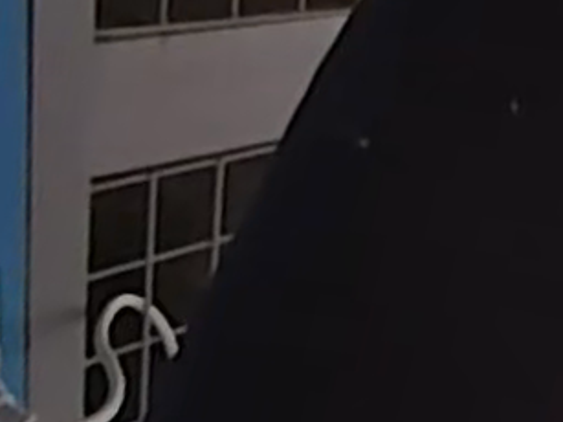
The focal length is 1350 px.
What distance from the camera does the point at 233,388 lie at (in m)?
0.230

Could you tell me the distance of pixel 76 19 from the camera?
2.412 feet

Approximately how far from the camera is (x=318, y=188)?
236 mm

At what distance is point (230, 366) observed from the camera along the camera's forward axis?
0.756 feet

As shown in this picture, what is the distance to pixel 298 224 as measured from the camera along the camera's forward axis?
0.235m

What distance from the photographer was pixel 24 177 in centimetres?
73.5

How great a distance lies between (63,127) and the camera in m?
0.748

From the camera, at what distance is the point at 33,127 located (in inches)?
28.80

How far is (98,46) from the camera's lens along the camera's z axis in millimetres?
755
